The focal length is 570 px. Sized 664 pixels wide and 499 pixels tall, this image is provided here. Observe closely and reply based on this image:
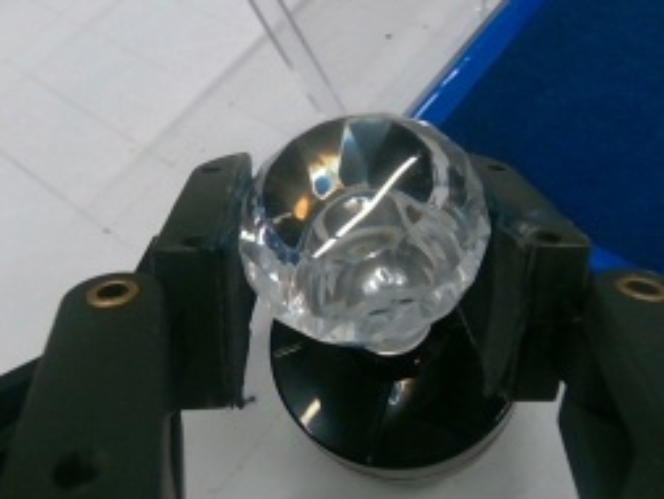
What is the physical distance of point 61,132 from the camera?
205 millimetres

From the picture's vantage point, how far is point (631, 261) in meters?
0.133

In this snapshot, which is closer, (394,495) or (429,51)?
(394,495)

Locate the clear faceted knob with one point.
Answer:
(363, 232)

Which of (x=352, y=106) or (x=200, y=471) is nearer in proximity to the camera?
(x=200, y=471)

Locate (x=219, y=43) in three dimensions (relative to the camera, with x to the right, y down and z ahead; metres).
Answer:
(-0.043, -0.078, 0.213)

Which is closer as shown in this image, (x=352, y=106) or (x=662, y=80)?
(x=662, y=80)

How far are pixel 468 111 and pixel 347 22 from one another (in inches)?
2.86

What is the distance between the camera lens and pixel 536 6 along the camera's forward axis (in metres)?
0.173

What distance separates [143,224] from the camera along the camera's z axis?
0.588 ft

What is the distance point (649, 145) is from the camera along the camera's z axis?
146mm

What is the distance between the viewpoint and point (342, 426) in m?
0.100

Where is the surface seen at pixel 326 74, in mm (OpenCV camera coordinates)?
(-2, -61, 196)

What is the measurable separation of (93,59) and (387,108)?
0.399 ft

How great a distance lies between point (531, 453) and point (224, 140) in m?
0.130

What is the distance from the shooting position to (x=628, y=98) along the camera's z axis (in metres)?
0.154

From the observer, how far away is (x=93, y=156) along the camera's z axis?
0.645 feet

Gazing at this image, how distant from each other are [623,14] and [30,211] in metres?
0.198
